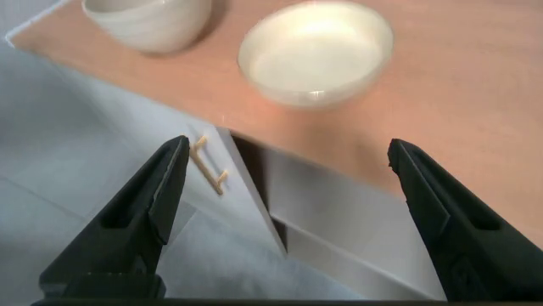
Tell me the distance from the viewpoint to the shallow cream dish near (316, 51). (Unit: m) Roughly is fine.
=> 0.24 m
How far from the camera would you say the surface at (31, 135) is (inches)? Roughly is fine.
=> 22 in
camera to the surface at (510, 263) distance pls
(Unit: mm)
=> 63 mm
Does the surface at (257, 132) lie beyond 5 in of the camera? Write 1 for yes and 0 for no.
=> 1
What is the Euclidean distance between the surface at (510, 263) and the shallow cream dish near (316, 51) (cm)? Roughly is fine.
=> 21 cm
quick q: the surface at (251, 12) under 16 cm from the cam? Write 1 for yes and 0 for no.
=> 0
